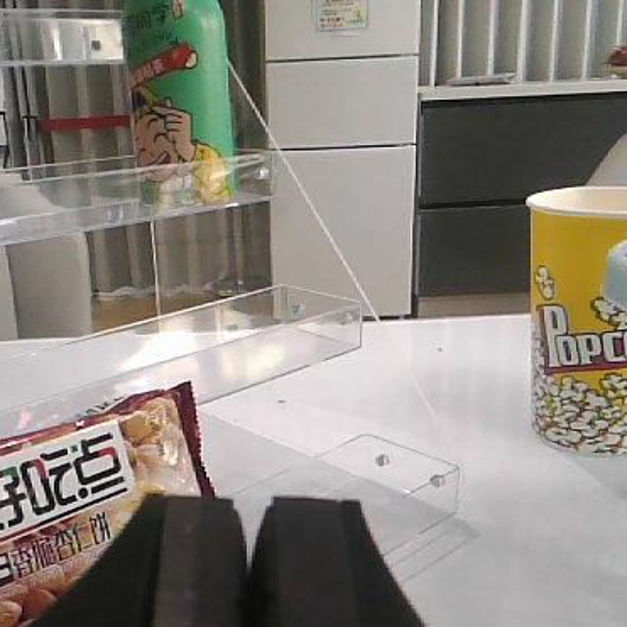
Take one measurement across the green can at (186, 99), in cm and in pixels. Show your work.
Real size ~ 6.2 cm
Edge pixels: (132, 104), (228, 96)
Size in pixels = sqrt((228 - 132)**2 + (104 - 96)**2) = 96 px
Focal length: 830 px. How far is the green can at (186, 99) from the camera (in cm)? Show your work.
Distance = focal length * real size / size in pixels = 830 * 6.2 / 96 = 53.6 cm
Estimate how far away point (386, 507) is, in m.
0.549
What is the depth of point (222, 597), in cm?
9.1
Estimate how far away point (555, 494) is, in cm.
55.5
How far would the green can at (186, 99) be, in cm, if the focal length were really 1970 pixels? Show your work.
Distance = focal length * real size / size in pixels = 1970 * 6.2 / 96 = 127.2 cm
